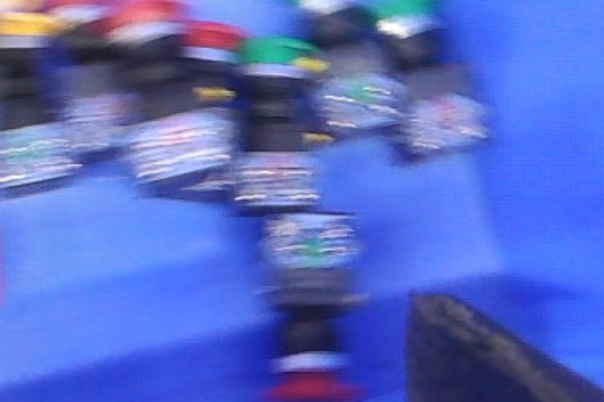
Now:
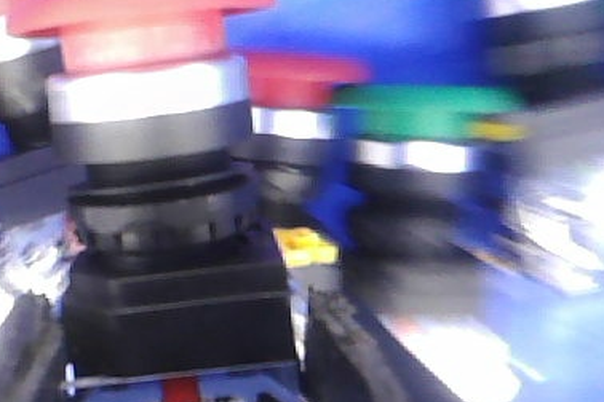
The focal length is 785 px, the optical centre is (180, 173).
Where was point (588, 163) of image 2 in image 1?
[349, 76]
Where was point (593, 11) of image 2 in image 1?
[344, 8]
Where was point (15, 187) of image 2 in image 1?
[74, 76]
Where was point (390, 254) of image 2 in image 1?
[259, 117]
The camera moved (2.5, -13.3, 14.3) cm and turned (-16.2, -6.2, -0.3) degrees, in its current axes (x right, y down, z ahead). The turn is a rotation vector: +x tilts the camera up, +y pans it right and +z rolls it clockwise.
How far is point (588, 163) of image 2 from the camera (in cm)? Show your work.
Same point in image 1: (349, 76)
Lens distortion: small
Corrected for the turn = (349, 76) rotated by (16.2, 6.2, 0.3) degrees = (460, -170)
Disparity in y = -170 - 163 = -333 px
Pixels from centre = -170 - 173 = -343 px
Depth = (focal length * move down - pixels from centre * move ahead) / disparity = (785 * (-13.3) - (-343) * 14.3) / (-333) = (-10440.5 - (-4904.9)) / (-333) = -5535.6 / (-333) = 16.6 cm
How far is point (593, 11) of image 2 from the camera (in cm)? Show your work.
Same point in image 1: (344, 8)
Lens distortion: small
Corrected for the turn = (344, 8) rotated by (16.2, 6.2, 0.3) degrees = (461, -254)
Disparity in y = -254 - 11 = -265 px
Pixels from centre = -254 - 173 = -427 px
Depth = (focal length * move down - pixels from centre * move ahead) / disparity = (785 * (-13.3) - (-427) * 14.3) / (-265) = (-10440.5 - (-6106.1)) / (-265) = -4334.4 / (-265) = 16.4 cm
